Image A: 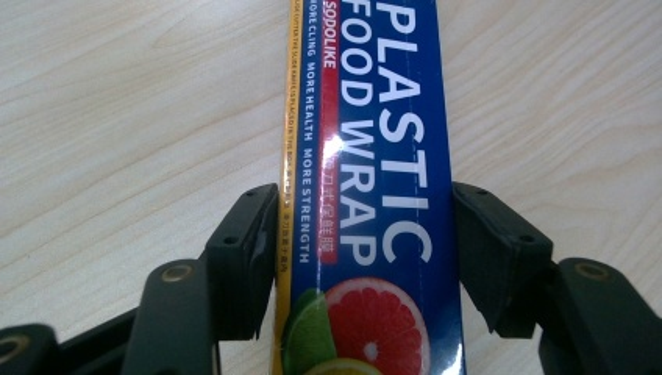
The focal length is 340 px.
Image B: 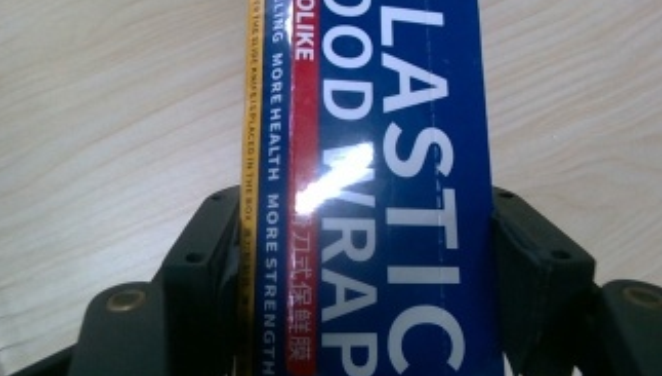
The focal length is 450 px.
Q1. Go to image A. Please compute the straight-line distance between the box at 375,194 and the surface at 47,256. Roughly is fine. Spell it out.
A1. Thirteen centimetres

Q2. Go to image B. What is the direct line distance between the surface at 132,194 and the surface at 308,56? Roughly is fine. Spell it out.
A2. Fourteen centimetres

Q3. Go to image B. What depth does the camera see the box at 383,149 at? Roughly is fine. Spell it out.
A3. Nine centimetres

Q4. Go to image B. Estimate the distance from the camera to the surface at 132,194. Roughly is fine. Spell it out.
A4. Twenty centimetres

